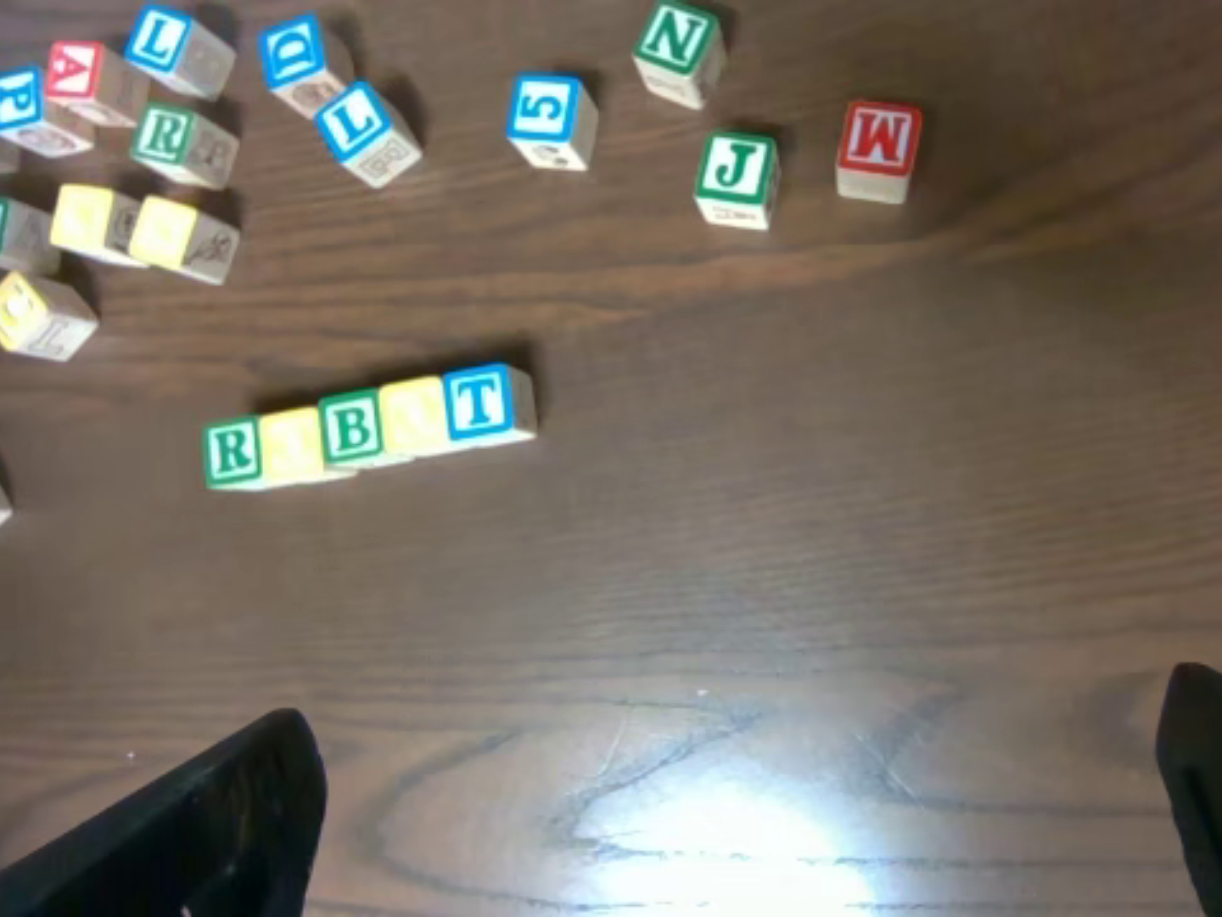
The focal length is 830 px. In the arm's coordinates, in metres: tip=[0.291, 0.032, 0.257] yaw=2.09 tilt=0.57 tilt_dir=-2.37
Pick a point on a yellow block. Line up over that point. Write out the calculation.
Yellow block: pixel (164, 230)
Where the gripper would land: (813, 612)
Gap right in the picture ~ -0.304 m
Gap up in the picture ~ 0.176 m
Picture right, in the arm's axes = (cos(yaw), sin(yaw)) = (cos(2.09), sin(2.09)) = (-0.496, 0.868)
Picture up, in the arm's axes = (-sin(yaw), cos(yaw)) = (-0.868, -0.496)
Move = gap right * picture right + gap up * picture up = -0.304 * (-0.496, 0.868) + 0.176 * (-0.868, -0.496) = (-0.002, -0.351) m
New position = tip + move = (0.291, 0.032) + (-0.002, -0.351) = (0.289, -0.319) m
Length of the move = sqrt((-0.002)**2 + (-0.351)**2) = 0.351 m
Lined up before moving (within 0.02 m)? 0.351 >= 0.02, so no
